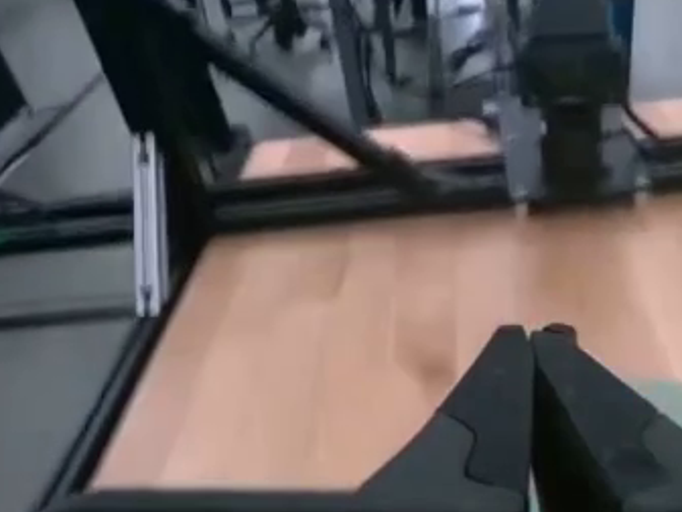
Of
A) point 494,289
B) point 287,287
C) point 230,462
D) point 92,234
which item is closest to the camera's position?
point 230,462

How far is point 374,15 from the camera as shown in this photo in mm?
3017

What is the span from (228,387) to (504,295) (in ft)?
0.705

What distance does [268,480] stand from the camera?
0.415 metres

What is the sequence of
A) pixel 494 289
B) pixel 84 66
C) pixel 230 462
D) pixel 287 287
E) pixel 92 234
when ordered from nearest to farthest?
1. pixel 230 462
2. pixel 494 289
3. pixel 287 287
4. pixel 92 234
5. pixel 84 66

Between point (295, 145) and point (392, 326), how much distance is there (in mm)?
344

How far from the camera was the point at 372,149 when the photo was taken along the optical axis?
587 millimetres

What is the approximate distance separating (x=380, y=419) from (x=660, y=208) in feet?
1.049

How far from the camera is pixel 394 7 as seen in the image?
3124mm

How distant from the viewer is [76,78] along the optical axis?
11.394ft

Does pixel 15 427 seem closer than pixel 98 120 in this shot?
Yes

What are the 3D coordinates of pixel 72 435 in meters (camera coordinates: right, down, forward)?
(-0.180, 0.123, 0.489)

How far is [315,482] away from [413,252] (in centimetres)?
23.1

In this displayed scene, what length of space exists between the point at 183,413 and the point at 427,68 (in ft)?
7.722

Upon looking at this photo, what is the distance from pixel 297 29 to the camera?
11.566 feet

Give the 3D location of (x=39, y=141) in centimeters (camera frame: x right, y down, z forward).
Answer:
(-126.1, -49.1, 307.2)

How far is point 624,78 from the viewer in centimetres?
52.0

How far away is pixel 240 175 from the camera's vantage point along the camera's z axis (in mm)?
732

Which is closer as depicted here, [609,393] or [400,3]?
[609,393]

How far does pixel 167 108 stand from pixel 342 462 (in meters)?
0.340

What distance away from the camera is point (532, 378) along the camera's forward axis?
3.28 inches

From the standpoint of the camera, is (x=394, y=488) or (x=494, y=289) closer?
(x=394, y=488)

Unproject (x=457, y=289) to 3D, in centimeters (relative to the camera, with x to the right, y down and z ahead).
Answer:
(9.4, 2.7, 51.8)
